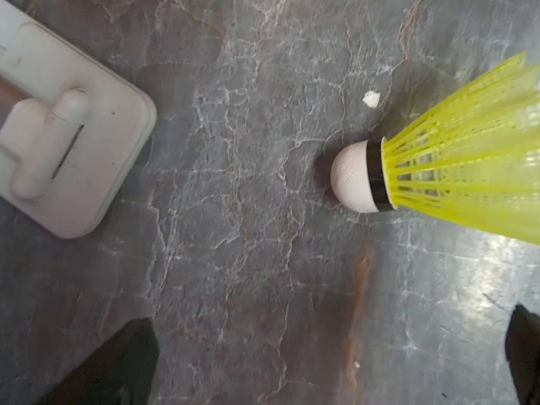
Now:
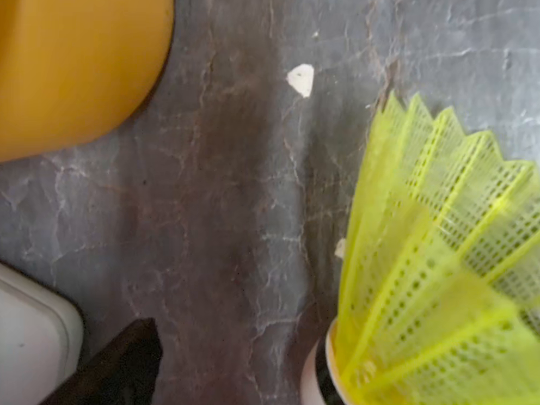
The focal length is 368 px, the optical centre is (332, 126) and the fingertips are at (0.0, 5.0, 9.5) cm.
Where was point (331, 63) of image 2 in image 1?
out of view
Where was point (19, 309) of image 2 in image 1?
[118, 86]
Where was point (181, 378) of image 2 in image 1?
[226, 171]
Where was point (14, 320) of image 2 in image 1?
[112, 93]
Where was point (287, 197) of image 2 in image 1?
[338, 56]
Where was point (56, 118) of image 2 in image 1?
out of view
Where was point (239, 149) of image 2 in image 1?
[311, 17]
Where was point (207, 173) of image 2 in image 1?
[284, 28]
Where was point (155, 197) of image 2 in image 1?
[239, 36]
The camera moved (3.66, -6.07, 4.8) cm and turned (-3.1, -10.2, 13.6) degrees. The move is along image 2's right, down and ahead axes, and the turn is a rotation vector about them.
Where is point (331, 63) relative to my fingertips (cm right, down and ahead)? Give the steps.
Match in image 1: out of view, so can't triangulate
Depth ≈ 10.6 cm
Right of the camera = (x − centre x) × depth ÷ focal length = (331 − 332) × 10.6 ÷ 368 = 0.0 cm
Down from the camera = (y − centre y) × depth ÷ focal length = (63 − 126) × 10.6 ÷ 368 = -1.8 cm
From the fingertips = (right, down, depth) − fingertips = (0.0, -1.8, 10.6) − (0.0, 5.0, 9.5) = (0.0, -6.8, 1.1) cm
Would closing now pinch that exact spot? no
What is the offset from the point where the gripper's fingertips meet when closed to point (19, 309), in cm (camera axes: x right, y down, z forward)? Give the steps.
Match in image 1: (118, 86)
Lens distortion: small
Without the rotation = (118, 86) rotated by (3.1, 10.2, -13.6) degrees = (192, 110)
Disparity in y = 110 − 309 = -199 px
Pixels from centre = 110 − 126 = -16 px
Depth = (focal length × move down − pixels from centre × move ahead) ÷ disparity = (368 × (-6.07) − (-16) × 4.8) ÷ (-199) = (-2233.76 − (-76.8)) ÷ (-199) = -2156.96 ÷ (-199) = 10.8 cm
Right of the camera ≈ -9.2 cm
Down from the camera ≈ 5.0 cm
From the fingertips = (right, down, depth) − fingertips = (-9.2, 5.0, 10.8) − (0.0, 5.0, 9.5) = (-9.2, 0.0, 1.3) cm
Would closing now pinch that exact spot? no
